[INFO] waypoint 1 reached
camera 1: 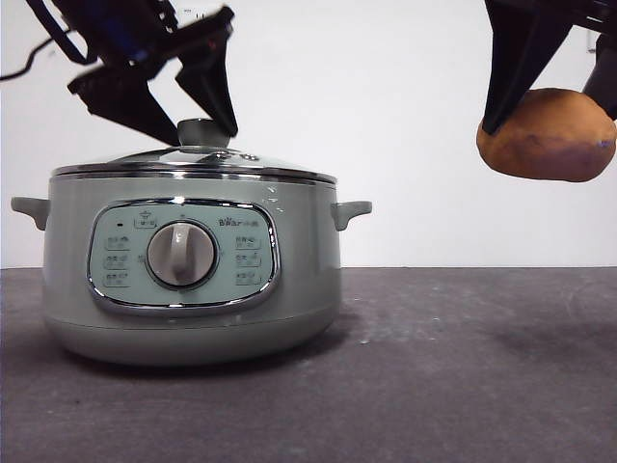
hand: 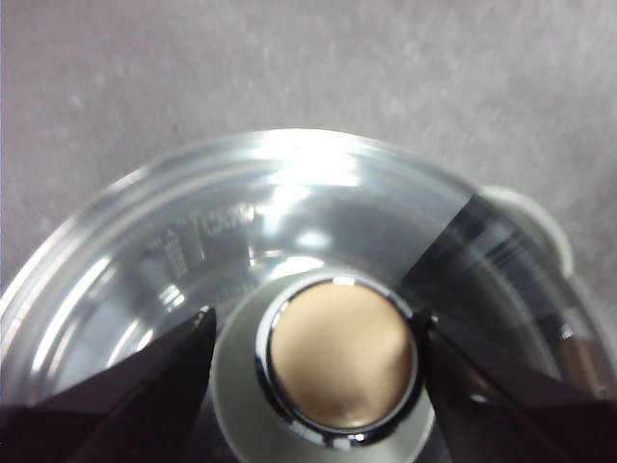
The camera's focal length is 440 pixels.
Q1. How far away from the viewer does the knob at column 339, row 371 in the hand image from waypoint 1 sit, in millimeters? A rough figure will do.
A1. ~116 mm

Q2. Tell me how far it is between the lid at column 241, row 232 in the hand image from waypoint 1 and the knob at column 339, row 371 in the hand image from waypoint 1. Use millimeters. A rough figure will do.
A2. ~124 mm

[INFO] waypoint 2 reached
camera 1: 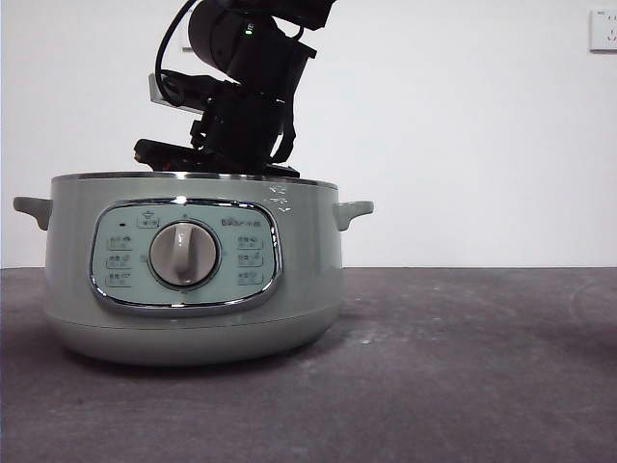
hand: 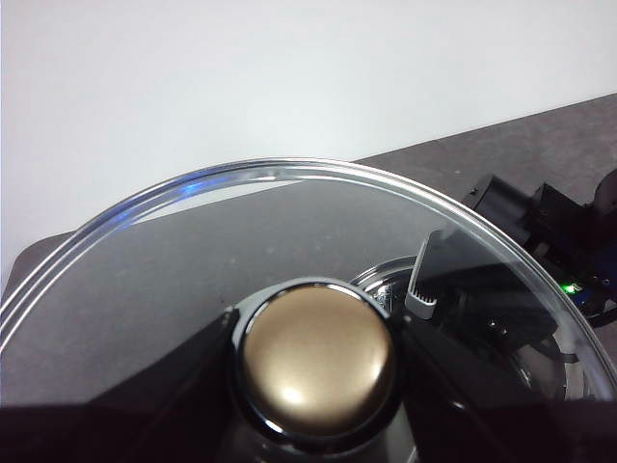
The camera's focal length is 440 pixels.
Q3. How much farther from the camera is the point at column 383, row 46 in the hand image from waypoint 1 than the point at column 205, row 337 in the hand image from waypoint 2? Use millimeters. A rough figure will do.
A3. 370 mm

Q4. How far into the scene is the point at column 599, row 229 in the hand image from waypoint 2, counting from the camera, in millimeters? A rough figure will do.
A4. ~264 mm

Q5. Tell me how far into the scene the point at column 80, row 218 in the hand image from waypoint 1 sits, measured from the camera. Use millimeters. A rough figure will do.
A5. ~187 mm

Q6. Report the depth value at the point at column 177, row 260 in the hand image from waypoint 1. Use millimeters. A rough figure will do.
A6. ~214 mm

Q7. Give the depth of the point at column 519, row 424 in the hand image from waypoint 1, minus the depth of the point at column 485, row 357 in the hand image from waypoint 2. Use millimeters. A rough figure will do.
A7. -190 mm

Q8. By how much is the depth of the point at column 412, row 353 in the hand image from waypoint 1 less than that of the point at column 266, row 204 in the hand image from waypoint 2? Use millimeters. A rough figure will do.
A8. 736 mm

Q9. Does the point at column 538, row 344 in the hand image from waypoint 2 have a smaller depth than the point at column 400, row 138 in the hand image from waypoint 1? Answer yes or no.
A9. yes

